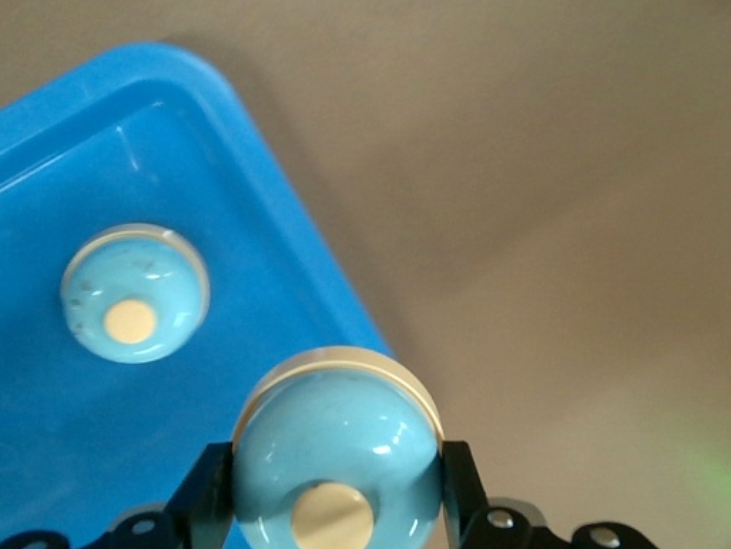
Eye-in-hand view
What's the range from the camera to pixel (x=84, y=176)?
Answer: 250 mm.
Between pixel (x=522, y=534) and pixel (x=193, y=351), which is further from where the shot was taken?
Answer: Pixel (x=193, y=351).
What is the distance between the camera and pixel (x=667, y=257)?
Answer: 358 mm.
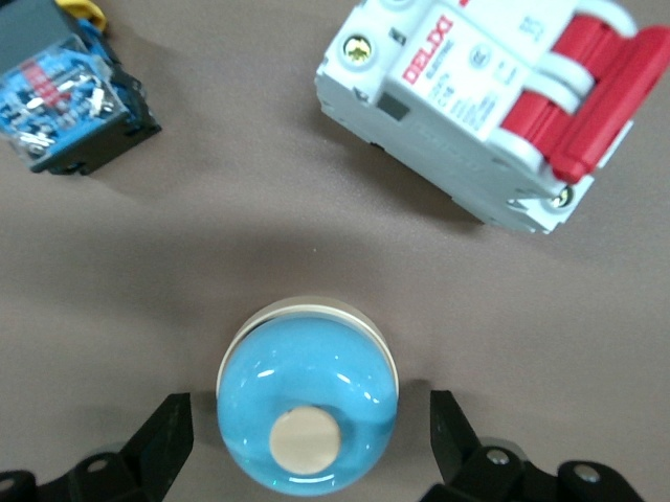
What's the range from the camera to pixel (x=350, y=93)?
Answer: 103 mm.
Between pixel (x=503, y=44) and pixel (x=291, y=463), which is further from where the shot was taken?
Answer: Pixel (x=291, y=463).
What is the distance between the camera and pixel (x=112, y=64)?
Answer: 118 mm.
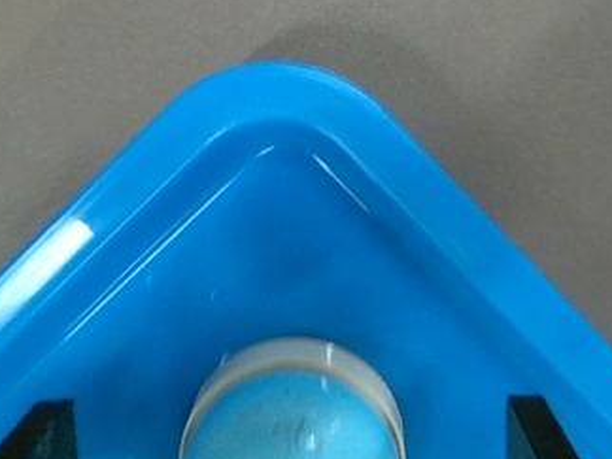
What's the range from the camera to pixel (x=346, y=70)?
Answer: 197 mm.
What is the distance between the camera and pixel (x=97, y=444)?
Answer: 229 mm.
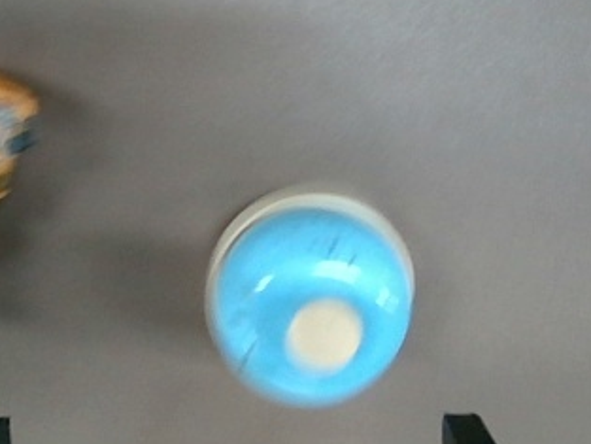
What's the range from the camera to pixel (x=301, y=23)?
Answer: 219 mm.
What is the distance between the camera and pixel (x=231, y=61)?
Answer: 220 mm.
